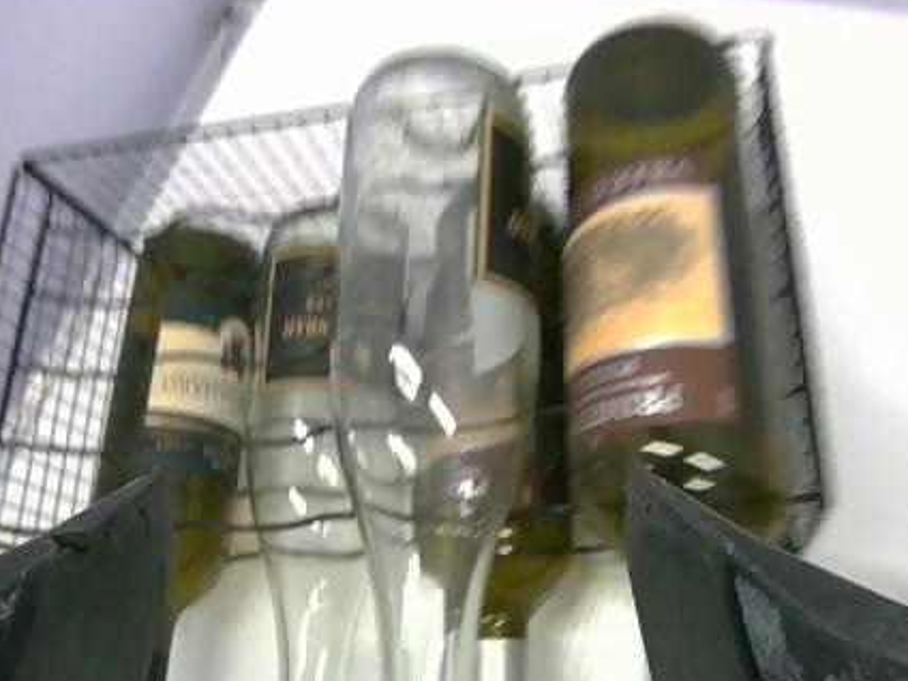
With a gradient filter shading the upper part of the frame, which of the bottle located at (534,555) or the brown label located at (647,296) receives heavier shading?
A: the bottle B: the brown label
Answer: B
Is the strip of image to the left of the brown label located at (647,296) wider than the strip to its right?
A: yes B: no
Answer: A
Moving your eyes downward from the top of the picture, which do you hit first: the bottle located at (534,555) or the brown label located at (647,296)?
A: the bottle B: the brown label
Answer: B
